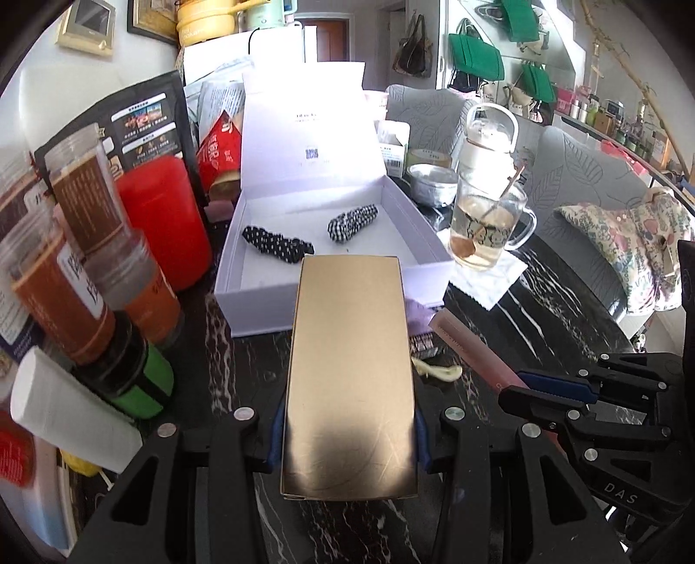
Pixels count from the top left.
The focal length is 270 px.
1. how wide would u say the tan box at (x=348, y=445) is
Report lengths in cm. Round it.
The tan box at (x=348, y=445): about 4 cm.
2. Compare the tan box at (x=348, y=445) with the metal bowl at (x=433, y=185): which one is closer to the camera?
The closer one is the tan box.
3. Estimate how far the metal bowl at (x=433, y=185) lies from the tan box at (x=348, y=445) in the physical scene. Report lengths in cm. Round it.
Estimated: 39 cm.
